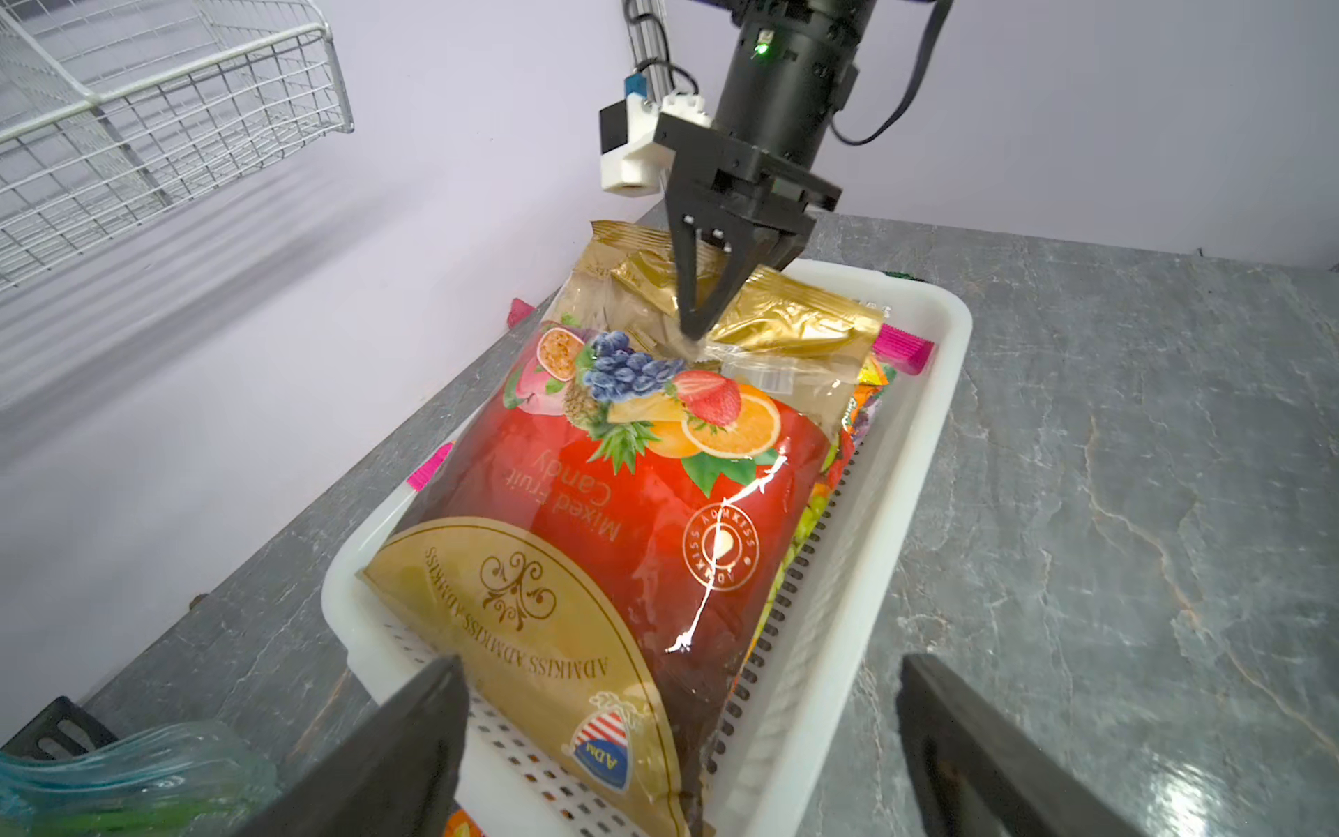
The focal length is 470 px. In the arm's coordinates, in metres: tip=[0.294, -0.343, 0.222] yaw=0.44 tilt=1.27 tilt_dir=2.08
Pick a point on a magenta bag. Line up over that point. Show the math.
Magenta bag: pixel (901, 347)
Where the gripper would land: (746, 791)
Error right in the picture ≈ 0.126 m
Error up in the picture ≈ 0.213 m
Picture right, in the arm's axes = (cos(yaw), sin(yaw)) = (cos(0.44), sin(0.44)) = (0.905, 0.426)
Picture up, in the arm's axes = (-sin(yaw), cos(yaw)) = (-0.426, 0.905)
Move = error right × picture right + error up × picture up = 0.126 × (0.905, 0.426) + 0.213 × (-0.426, 0.905) = (0.023, 0.246) m
Goal = tip + move = (0.294, -0.343) + (0.023, 0.246) = (0.317, -0.097) m
Distance to move = √(0.023² + 0.246²) = 0.247 m
Lined up before the move (within 0.02 m)? 0.247 ≥ 0.02, so no
